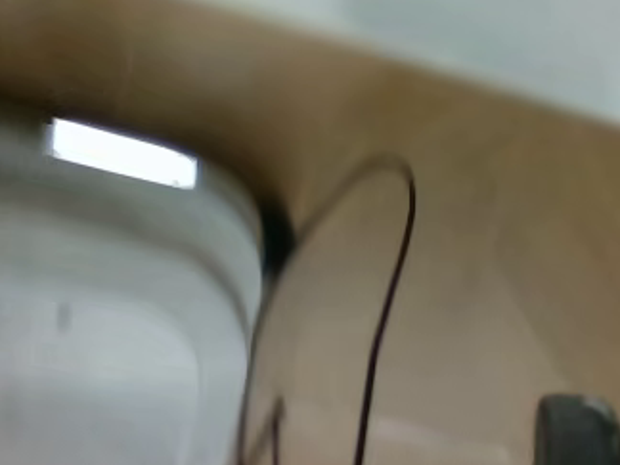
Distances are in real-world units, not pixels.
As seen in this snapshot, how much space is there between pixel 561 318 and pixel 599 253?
6.5 centimetres

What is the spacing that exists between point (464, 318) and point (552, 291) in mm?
80

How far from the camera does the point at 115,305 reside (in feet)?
2.040

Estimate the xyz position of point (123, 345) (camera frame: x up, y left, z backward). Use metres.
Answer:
(-0.059, 0.098, -0.626)

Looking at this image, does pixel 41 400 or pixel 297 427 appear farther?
pixel 297 427

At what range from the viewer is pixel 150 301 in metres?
0.623

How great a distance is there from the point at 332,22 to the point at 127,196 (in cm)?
33.3

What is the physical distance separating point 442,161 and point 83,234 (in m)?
0.419

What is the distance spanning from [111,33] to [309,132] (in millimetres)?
176

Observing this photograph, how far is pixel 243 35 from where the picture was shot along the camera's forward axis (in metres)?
0.929

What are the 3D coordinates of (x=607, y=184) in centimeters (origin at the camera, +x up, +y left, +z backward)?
(4.1, -25.3, -98.0)

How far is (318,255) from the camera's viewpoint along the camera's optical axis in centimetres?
98.1

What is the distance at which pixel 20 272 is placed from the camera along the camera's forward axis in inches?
24.35

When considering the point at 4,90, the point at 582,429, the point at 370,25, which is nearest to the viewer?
the point at 582,429

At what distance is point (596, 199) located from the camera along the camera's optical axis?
3.224 ft

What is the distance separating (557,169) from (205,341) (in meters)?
0.450

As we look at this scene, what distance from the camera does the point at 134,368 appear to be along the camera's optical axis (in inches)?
24.76

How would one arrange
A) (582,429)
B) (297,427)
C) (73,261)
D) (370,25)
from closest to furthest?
(582,429) → (370,25) → (73,261) → (297,427)

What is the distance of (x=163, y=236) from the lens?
643 mm

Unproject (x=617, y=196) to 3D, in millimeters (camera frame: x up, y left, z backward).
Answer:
(31, -262, -983)

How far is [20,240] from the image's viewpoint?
618 mm

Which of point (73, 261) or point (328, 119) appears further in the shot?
point (328, 119)
